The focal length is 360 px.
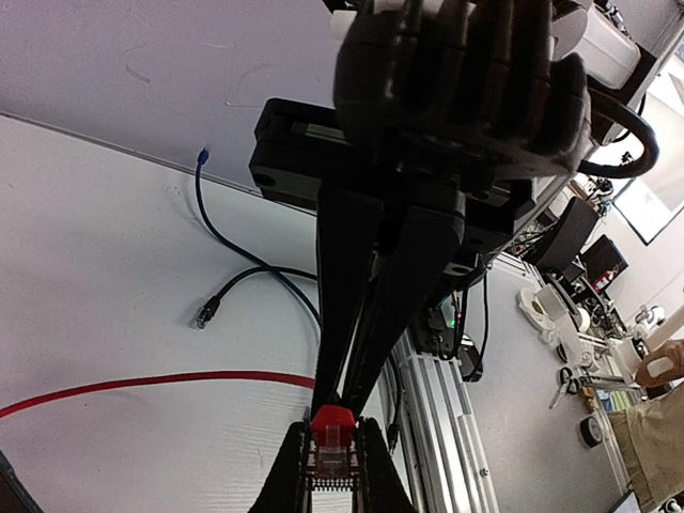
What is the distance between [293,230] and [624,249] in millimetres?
5333

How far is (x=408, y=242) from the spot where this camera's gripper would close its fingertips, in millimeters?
63

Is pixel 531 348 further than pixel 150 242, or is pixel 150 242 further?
pixel 531 348

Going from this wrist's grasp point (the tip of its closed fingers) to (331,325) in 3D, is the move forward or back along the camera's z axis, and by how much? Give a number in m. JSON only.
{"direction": "forward", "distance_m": 0.020}

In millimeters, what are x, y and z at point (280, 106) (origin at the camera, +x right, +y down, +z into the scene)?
(-18, -51, 121)

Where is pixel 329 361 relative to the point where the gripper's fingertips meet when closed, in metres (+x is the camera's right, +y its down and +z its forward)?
(0.000, -0.017, 0.021)

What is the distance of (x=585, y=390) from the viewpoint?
60.5 centimetres

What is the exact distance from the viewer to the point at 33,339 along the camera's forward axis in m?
0.250

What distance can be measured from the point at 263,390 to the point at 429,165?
301 millimetres

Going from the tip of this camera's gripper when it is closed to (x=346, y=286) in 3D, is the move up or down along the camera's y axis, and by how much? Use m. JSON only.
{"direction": "up", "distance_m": 0.041}

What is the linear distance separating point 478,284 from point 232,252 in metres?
0.488

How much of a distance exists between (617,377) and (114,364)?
108.3cm

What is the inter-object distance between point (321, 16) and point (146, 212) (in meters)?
0.343

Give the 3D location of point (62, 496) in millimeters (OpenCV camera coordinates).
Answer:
(-207, 189, 181)

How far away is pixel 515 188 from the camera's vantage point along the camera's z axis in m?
0.124

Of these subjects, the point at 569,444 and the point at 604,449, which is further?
the point at 604,449

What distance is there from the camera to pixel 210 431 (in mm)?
288

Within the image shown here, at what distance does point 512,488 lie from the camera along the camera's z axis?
37.6 centimetres

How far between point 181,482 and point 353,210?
276 millimetres

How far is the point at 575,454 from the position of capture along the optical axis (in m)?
0.477

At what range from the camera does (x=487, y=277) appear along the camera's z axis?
0.740m

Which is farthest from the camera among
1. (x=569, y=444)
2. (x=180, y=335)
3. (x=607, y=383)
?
(x=607, y=383)

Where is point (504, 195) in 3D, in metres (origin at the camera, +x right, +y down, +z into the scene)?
(0.065, -0.021, 0.126)

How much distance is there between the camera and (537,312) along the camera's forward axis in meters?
0.714

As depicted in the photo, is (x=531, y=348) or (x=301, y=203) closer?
(x=301, y=203)

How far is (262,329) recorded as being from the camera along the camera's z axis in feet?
1.293

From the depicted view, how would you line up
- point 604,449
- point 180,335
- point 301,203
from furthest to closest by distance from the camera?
point 604,449 → point 180,335 → point 301,203
